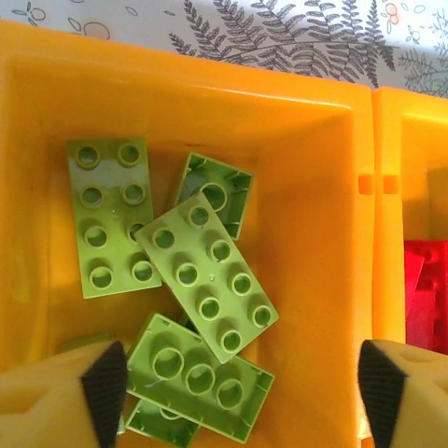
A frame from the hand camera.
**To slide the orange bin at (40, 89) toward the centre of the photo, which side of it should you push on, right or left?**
left

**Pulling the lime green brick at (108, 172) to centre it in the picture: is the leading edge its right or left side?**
right

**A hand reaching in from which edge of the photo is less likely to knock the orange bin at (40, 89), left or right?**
right

